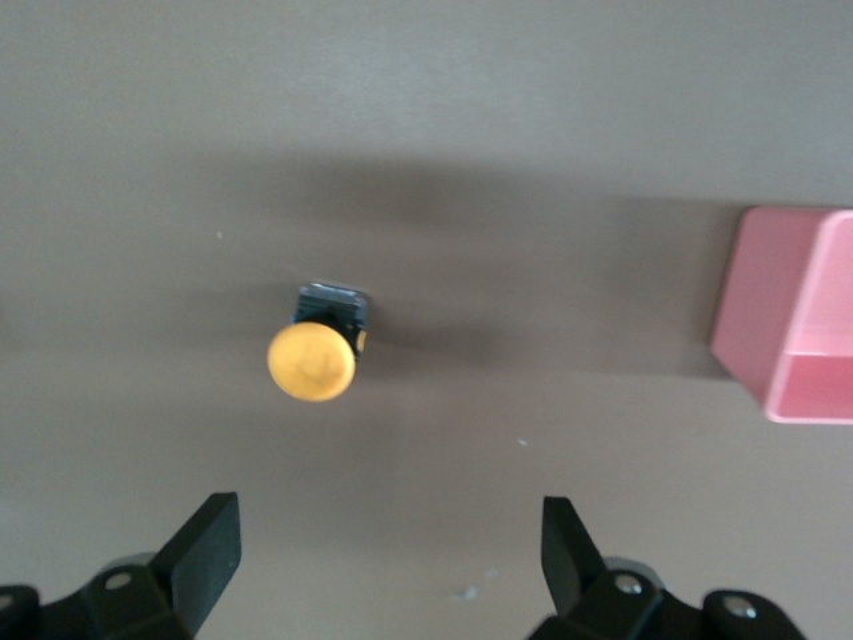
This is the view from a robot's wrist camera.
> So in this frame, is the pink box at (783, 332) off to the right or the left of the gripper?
right
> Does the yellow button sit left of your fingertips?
Yes.
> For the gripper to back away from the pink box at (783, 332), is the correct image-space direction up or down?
down
